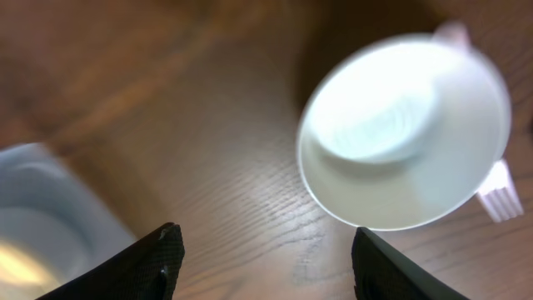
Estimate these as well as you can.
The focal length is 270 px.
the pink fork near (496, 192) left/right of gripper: right
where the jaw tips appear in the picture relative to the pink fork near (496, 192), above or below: below
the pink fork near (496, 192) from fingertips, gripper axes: right by 0.192 m / down by 0.054 m / forward by 0.117 m
